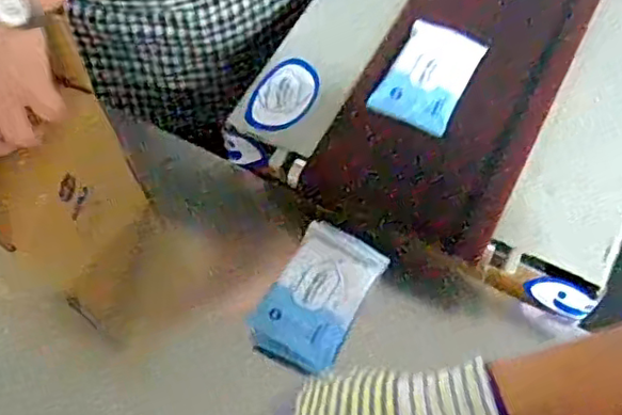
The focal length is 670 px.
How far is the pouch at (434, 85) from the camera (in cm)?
73.1
